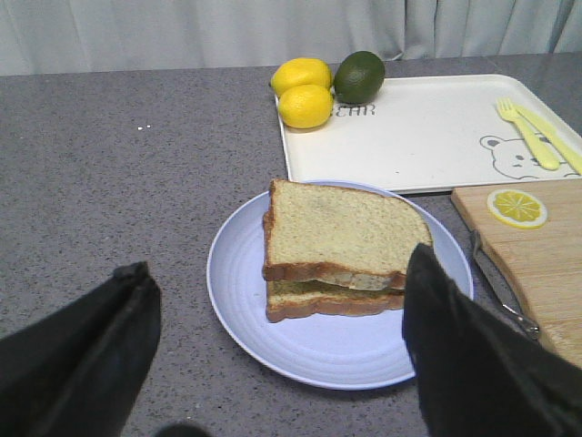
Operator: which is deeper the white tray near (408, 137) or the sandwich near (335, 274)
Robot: The white tray is further away.
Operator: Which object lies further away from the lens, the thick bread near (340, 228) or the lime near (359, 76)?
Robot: The lime is further away.
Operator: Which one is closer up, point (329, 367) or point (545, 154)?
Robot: Point (329, 367) is closest.
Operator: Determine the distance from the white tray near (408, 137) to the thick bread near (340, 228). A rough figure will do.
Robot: Somewhere around 259 millimeters.
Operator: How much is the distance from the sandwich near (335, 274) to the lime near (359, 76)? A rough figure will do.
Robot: Roughly 355 millimeters.
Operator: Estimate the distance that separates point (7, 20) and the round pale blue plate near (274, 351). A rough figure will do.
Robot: It's about 642 millimeters.
